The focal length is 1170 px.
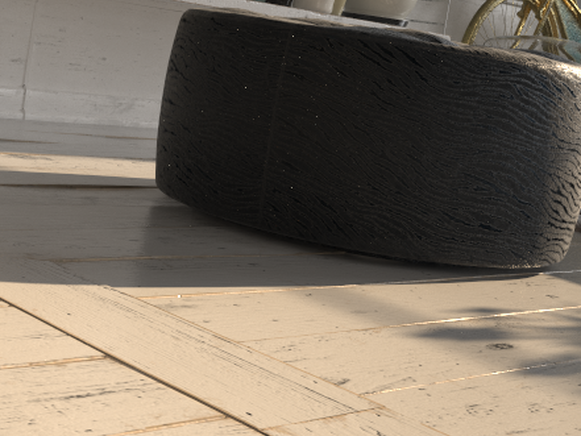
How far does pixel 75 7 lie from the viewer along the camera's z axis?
2.99 metres

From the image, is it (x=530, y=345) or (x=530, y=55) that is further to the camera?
(x=530, y=55)

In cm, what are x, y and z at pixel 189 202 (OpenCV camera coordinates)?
(-16, -3, 188)

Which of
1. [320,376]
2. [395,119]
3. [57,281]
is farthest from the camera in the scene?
[395,119]

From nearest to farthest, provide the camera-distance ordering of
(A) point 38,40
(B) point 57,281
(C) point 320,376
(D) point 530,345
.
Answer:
(C) point 320,376, (B) point 57,281, (D) point 530,345, (A) point 38,40

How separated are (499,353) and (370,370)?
9.0 inches

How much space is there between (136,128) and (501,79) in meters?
1.59

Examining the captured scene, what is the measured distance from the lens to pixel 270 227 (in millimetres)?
1782

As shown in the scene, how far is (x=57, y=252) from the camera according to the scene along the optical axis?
145 cm

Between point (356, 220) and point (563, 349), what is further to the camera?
point (356, 220)

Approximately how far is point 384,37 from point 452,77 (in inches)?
4.5

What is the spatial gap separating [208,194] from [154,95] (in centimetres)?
148

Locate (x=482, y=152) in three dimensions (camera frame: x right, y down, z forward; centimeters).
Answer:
(28, -10, 175)

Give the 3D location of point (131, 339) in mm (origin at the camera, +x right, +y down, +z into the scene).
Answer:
(-154, 117, 1138)

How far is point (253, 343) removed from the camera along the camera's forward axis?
3.98 feet

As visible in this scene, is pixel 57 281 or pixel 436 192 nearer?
pixel 57 281

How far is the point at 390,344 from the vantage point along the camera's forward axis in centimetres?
131

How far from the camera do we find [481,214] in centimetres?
177

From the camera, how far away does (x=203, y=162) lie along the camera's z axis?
1.84 m

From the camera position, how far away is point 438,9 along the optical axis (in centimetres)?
416

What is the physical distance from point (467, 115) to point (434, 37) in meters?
0.21

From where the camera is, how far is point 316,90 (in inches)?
68.0

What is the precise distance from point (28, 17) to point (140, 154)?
575mm
